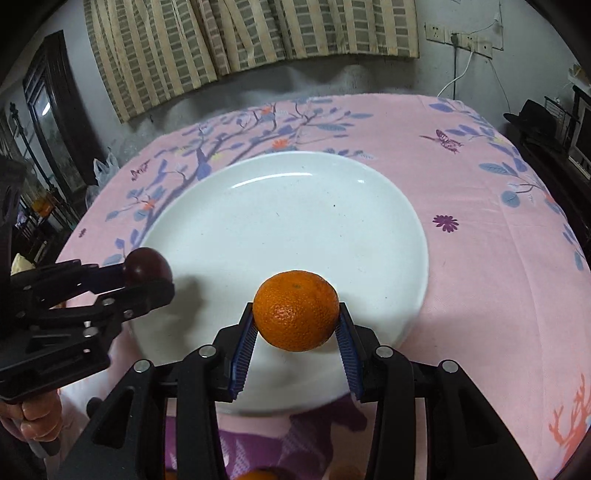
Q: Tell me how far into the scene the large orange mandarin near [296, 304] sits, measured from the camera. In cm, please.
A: 9.7
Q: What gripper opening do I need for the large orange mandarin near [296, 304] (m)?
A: 0.040
